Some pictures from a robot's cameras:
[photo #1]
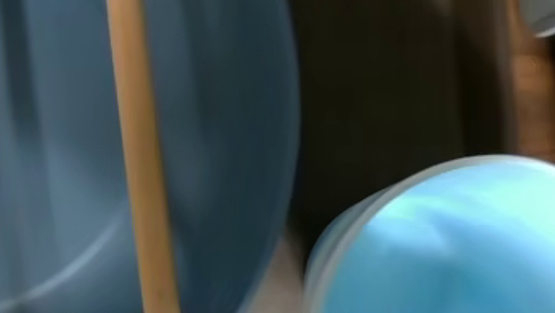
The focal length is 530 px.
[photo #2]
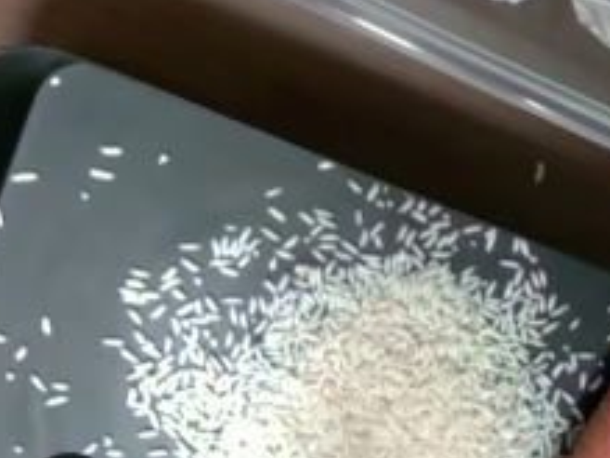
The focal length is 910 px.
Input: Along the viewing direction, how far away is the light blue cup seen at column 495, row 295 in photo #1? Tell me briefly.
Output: Depth: 5.7 inches.
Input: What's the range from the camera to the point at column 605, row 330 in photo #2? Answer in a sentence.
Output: I'd say 11.9 inches.
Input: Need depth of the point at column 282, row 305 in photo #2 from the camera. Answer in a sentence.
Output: Its depth is about 12.0 inches.
